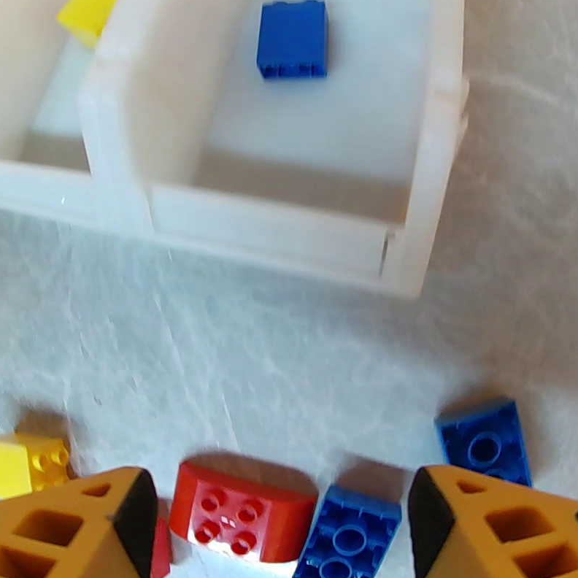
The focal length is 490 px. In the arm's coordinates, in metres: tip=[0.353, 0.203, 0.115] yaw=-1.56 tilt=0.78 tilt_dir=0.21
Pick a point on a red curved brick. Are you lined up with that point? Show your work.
Red curved brick: at (236, 512)
Spot straight below the gripper: (327, 422)
Offset right in the picture: about -0.034 m
Offset up in the picture: about -0.037 m
Picture right, in the arm's axes = (cos(yaw), sin(yaw)) = (cos(-1.56), sin(-1.56)) = (0.011, -1.000)
Picture up, in the arm's axes = (-sin(yaw), cos(yaw)) = (1.000, 0.011)
Move = offset right * picture right + offset up * picture up = -0.034 * (0.011, -1.000) + (-0.037) * (1.000, 0.011) = (-0.037, 0.034) m
New position = tip + move = (0.353, 0.203) + (-0.037, 0.034) = (0.316, 0.237) m
Length of the move = sqrt((-0.037)^2 + 0.034^2) = 0.050 m
Lined up (within 0.02 m)? 0.050 >= 0.02, so no
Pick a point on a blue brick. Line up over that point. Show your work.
Blue brick: at (349, 533)
Spot straight below the gripper: (327, 422)
Offset right in the picture: about 0.010 m
Offset up in the picture: about -0.045 m
Picture right, in the arm's axes = (cos(yaw), sin(yaw)) = (cos(-1.56), sin(-1.56)) = (0.011, -1.000)
Picture up, in the arm's axes = (-sin(yaw), cos(yaw)) = (1.000, 0.011)
Move = offset right * picture right + offset up * picture up = 0.010 * (0.011, -1.000) + (-0.045) * (1.000, 0.011) = (-0.045, -0.010) m
New position = tip + move = (0.353, 0.203) + (-0.045, -0.010) = (0.308, 0.193) m
Length of the move = sqrt((-0.045)^2 + (-0.010)^2) = 0.046 m
Lined up before moving (within 0.02 m)? 0.046 >= 0.02, so no
